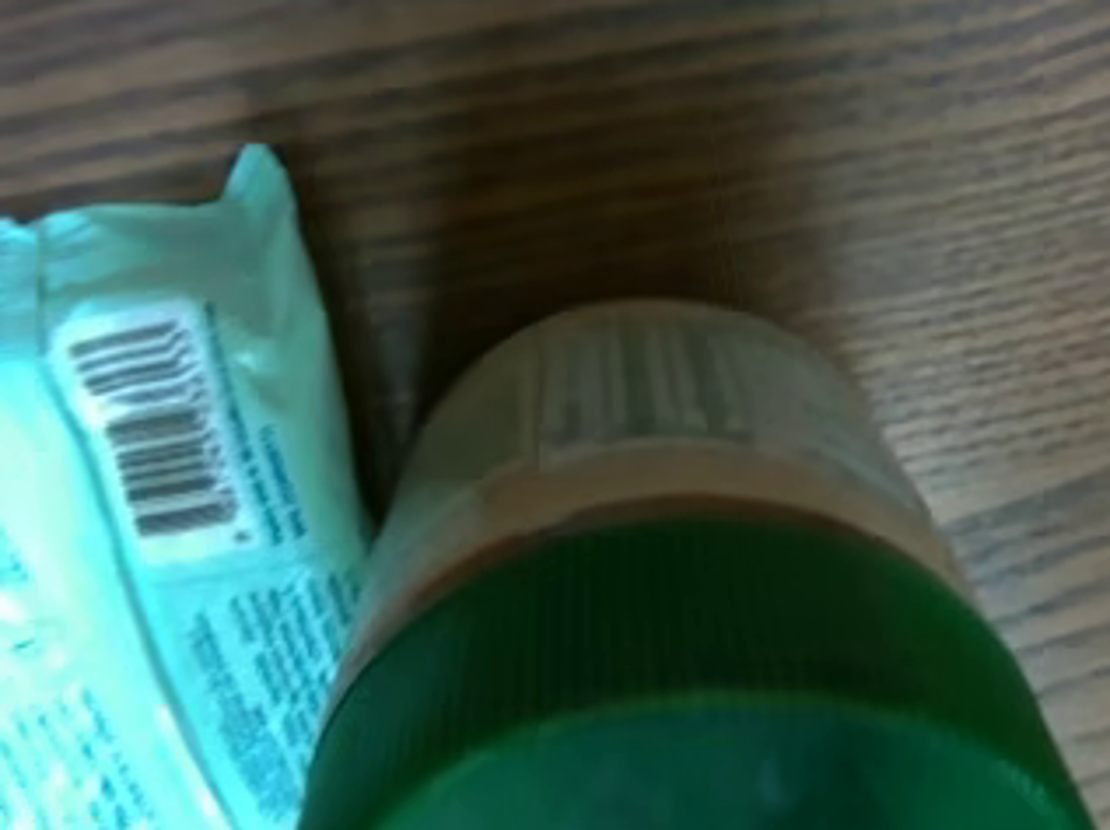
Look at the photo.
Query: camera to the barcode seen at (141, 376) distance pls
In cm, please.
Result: 12.5 cm
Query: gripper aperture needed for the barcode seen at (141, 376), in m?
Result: 0.013 m
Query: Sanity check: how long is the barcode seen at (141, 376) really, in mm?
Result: 23 mm
